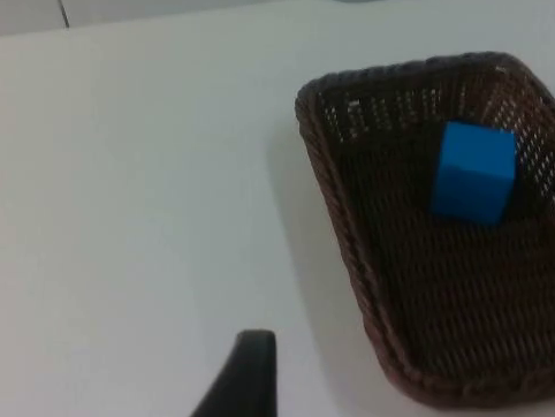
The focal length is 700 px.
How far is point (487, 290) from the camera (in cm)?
48.5
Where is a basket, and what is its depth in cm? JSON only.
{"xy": [337, 205], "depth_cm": 46.2}
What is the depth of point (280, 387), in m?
0.449
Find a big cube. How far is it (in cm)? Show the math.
Location: (472, 173)
Opposite edges: (466, 221), (483, 126)
Span in the image = sqrt((483 - 466)^2 + (221 - 126)^2) = 97 px
Physical span ≈ 7.0 cm
Depth = focal length * physical span / span in the image = 700 * 7.0 / 97 = 50.5 cm
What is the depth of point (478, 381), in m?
0.375
